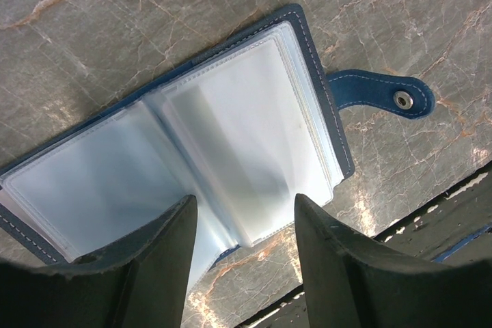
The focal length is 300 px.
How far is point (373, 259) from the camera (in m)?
0.072
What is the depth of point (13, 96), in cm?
11.2
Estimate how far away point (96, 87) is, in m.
0.121
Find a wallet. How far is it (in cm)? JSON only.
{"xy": [224, 134], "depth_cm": 13.5}
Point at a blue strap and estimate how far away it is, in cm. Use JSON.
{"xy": [361, 87], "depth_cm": 15.5}
